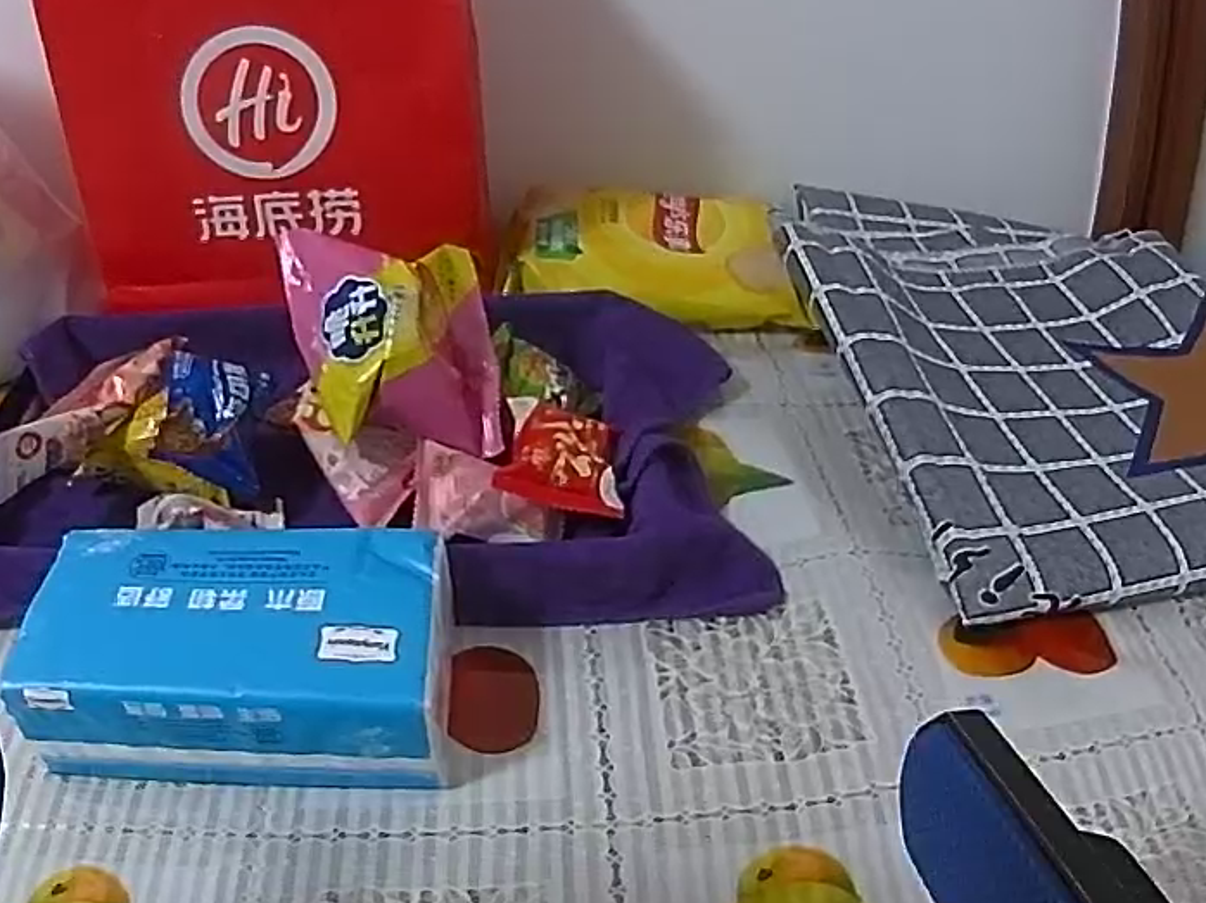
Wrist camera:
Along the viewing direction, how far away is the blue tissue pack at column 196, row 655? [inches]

Approximately 14 in.

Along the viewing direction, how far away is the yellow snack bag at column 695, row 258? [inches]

Approximately 24 in.

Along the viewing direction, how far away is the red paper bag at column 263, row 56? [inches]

Approximately 20 in.

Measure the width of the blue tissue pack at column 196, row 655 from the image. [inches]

It measures about 4 in.

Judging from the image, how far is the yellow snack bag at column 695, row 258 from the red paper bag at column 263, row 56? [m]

I get 0.27 m.

